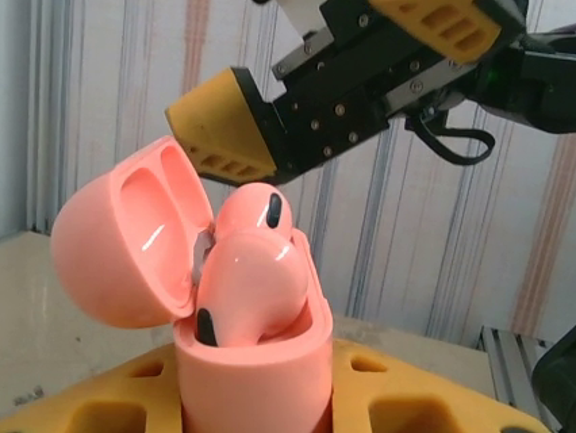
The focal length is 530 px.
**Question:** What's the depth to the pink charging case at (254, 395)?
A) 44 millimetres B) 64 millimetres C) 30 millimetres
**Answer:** B

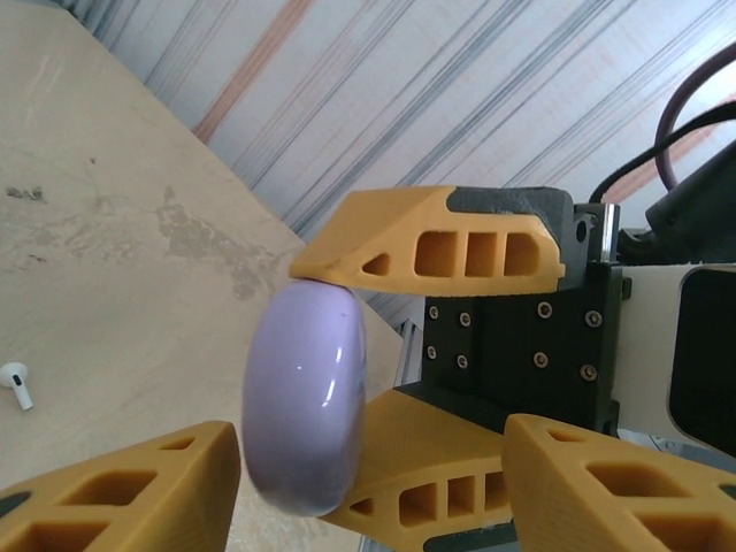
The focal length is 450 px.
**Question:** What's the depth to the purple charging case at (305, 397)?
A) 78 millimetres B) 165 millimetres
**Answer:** A

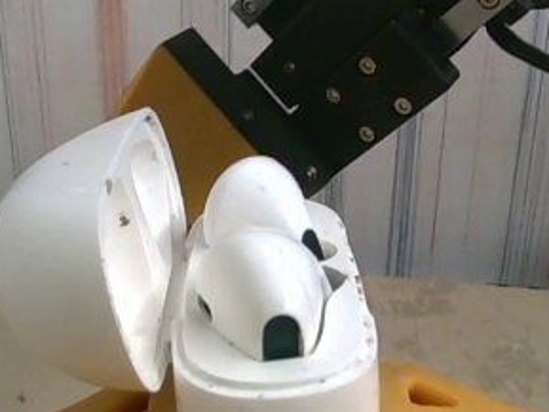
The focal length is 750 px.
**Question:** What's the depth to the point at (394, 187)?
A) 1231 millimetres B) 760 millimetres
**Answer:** B

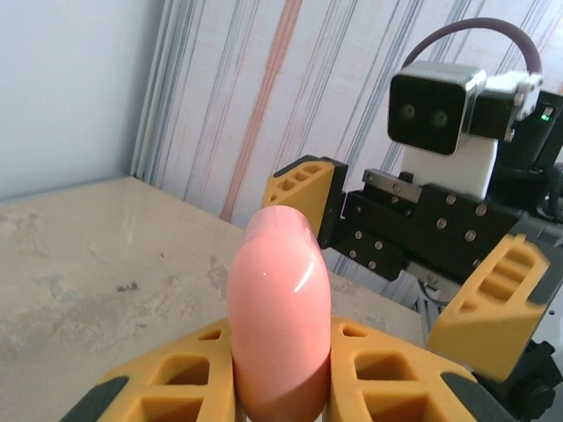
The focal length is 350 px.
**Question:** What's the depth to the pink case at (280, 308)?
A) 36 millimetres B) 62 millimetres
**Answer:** B

